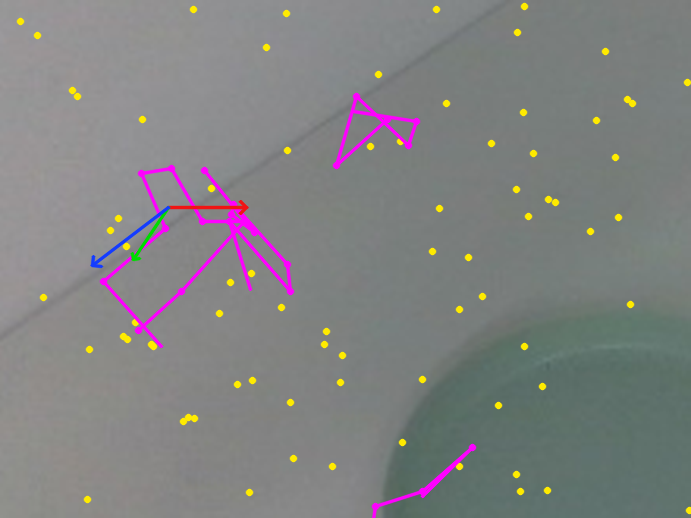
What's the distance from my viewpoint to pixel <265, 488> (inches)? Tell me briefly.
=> It's roughly 25.6 inches from the lens.
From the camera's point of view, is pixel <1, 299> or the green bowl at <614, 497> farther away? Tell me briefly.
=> My answer is pixel <1, 299>.
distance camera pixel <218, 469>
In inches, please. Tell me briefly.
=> Roughly 26.2 inches from the viewpoint.
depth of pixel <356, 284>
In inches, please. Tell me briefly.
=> Close to 28.5 inches.
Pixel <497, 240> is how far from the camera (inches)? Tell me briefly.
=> I'd say 28.4 inches.
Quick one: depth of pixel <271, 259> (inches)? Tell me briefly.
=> Looks like 29.5 inches.
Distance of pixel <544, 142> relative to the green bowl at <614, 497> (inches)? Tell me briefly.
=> 9.2 inches
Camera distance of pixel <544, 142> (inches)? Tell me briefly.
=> Its depth is about 29.8 inches.
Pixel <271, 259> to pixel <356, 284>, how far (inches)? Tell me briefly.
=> ~2.0 inches
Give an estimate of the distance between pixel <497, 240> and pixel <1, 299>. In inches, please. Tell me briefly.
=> approx 9.6 inches
